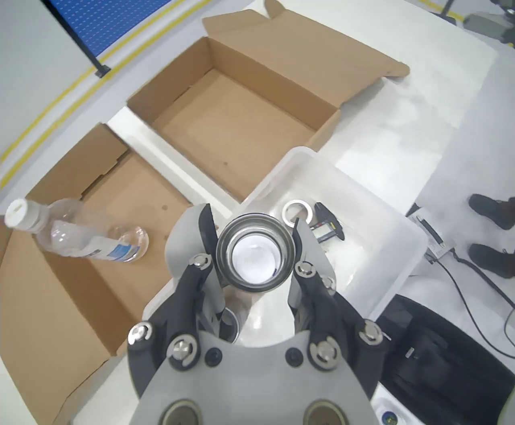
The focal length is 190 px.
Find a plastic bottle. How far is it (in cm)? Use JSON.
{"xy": [66, 229], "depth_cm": 20.3}
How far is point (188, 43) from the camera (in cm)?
164.3
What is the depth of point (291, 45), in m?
0.380
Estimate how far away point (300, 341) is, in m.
0.064
